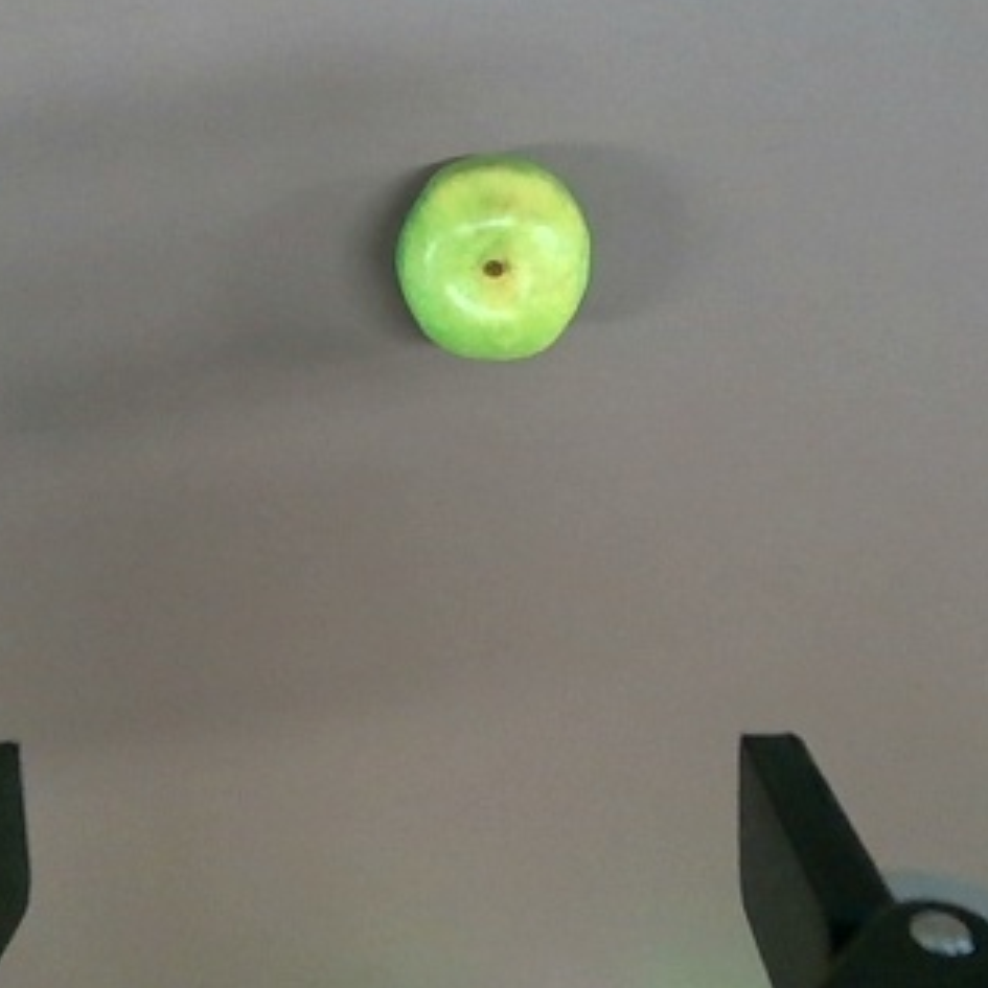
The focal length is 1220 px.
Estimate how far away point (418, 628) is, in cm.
57.9
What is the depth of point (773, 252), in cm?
52.3
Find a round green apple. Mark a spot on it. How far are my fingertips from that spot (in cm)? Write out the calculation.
Where the fingertips would meet: at (382, 760), depth ~ 16.4 cm
Round green apple: at (494, 236), depth ~ 45.4 cm
Forward = object depth - fingertip depth = 45.4 - 16.4 = 29.0 cm
Right of the fingertips ~ 2.3 cm
Down from the fingertips ~ -9.0 cm
Distance = sqrt(forward**2 + right**2 + down**2) = sqrt(29.0**2 + 2.3**2 + (-9.0)**2) = 30.5 cm
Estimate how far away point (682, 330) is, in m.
0.534
